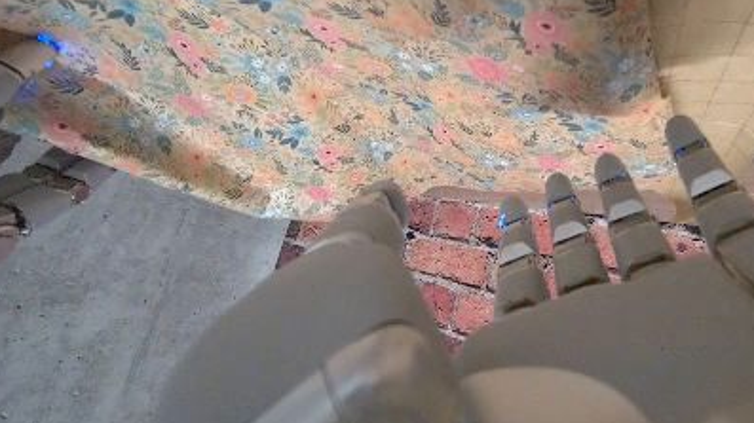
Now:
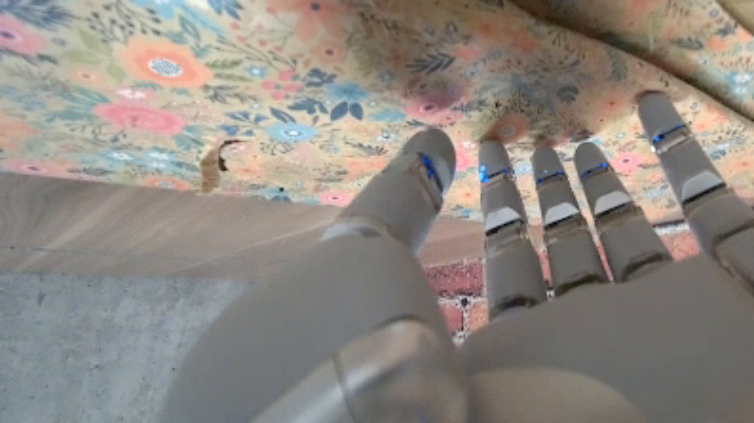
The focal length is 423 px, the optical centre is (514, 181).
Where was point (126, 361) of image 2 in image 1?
hidden
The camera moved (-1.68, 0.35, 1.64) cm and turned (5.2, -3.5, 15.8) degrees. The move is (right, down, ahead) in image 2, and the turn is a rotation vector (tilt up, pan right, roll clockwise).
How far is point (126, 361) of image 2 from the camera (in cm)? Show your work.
In image 1: hidden, so can't triangulate
Estimated depth ≈ 73.5 cm
